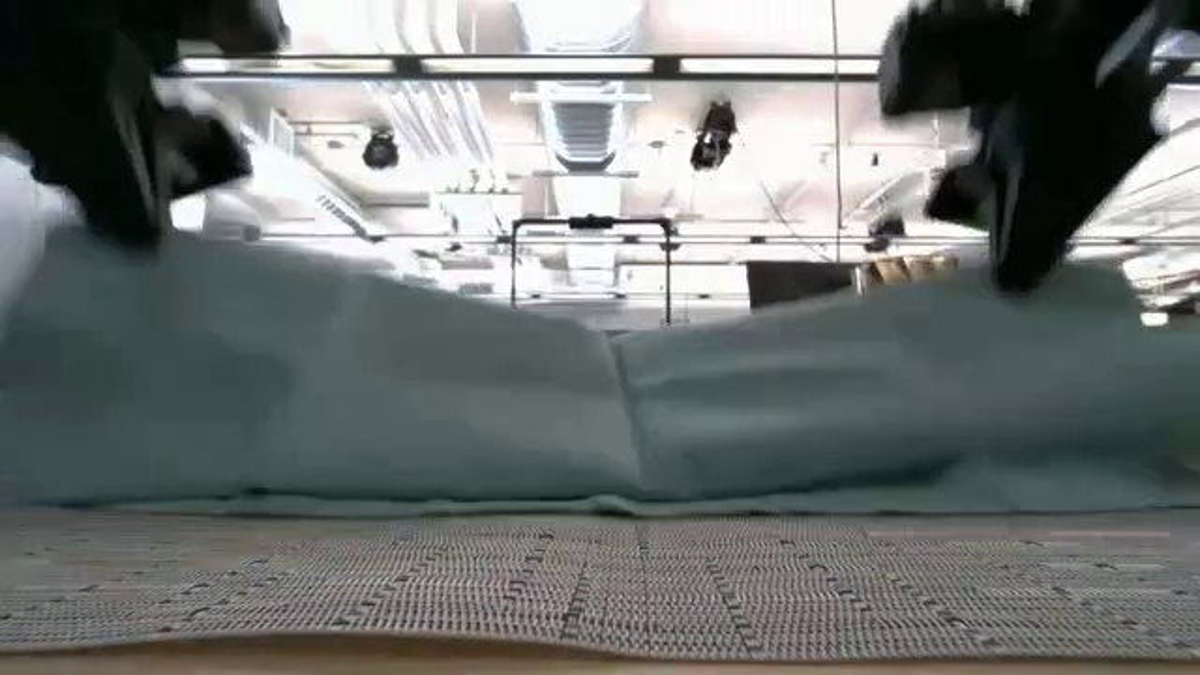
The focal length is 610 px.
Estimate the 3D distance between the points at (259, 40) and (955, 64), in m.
0.318
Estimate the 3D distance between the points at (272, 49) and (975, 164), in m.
0.338
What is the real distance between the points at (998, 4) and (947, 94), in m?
0.045
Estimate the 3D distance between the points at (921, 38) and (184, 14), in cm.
32.6
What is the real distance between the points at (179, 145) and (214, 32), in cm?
5.2
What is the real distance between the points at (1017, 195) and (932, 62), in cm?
7.3
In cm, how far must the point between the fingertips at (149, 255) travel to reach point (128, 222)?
1.4
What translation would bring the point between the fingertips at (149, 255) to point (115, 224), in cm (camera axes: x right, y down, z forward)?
-0.8, -1.1, -0.7
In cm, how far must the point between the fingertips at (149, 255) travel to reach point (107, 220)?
1.8
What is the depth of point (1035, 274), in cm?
26.7
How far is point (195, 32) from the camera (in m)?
0.271
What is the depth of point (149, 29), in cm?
27.3
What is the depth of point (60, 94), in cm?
23.3
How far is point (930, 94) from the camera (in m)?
0.303
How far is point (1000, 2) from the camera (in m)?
0.264
